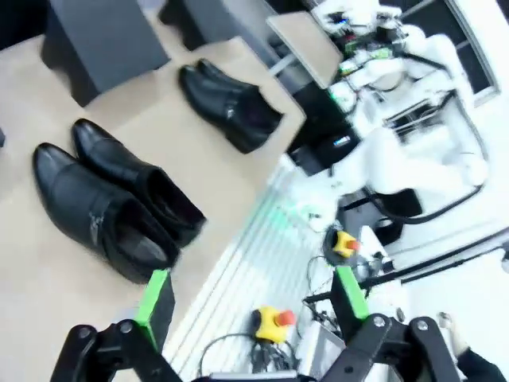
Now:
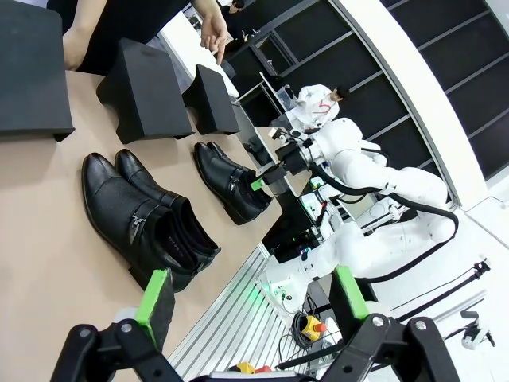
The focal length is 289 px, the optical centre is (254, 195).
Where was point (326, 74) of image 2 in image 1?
out of view
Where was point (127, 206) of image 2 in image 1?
[84, 203]
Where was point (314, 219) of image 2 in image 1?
[346, 110]
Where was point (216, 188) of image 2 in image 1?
[212, 117]
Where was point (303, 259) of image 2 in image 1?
[330, 176]
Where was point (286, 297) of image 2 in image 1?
[314, 216]
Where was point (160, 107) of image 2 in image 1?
[116, 47]
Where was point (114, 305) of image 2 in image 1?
[100, 308]
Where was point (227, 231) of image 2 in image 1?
[233, 163]
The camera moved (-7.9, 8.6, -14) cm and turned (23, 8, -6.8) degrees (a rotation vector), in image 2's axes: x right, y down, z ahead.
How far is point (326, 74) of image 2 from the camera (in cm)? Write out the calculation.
Same point in image 1: out of view, so can't triangulate
Estimated depth ≈ 405.3 cm
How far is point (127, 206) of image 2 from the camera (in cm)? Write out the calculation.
Same point in image 1: (84, 203)
Lens distortion: too large to triangulate
Estimated depth ≈ 41.4 cm
